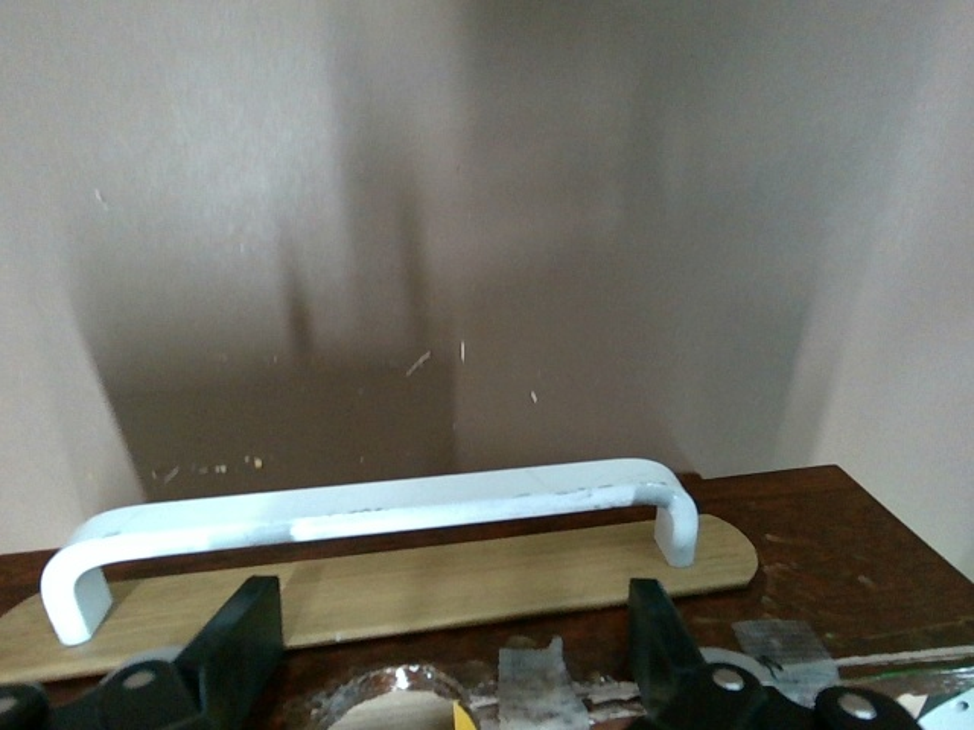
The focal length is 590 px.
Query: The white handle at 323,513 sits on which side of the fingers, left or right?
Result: left
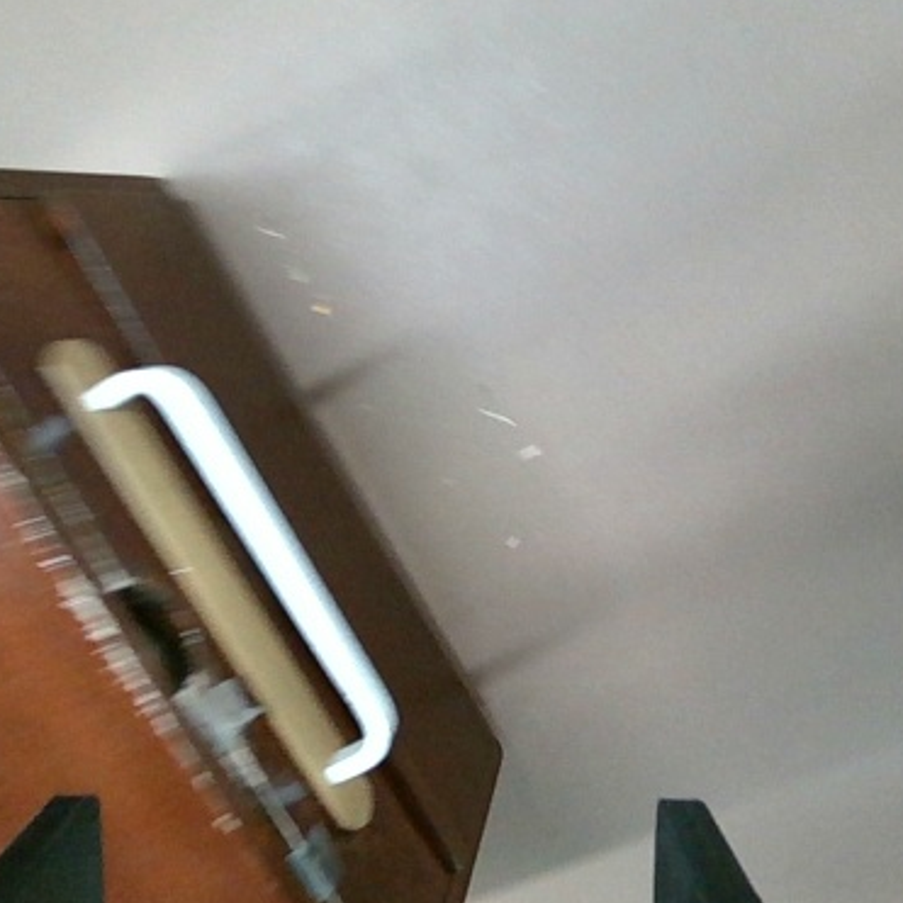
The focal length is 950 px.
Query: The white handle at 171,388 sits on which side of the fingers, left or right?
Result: left
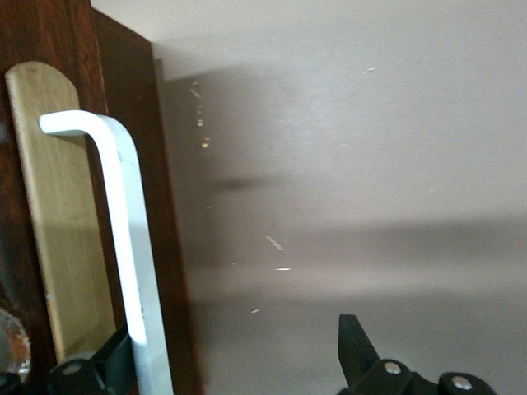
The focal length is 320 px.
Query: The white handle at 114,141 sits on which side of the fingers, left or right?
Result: left
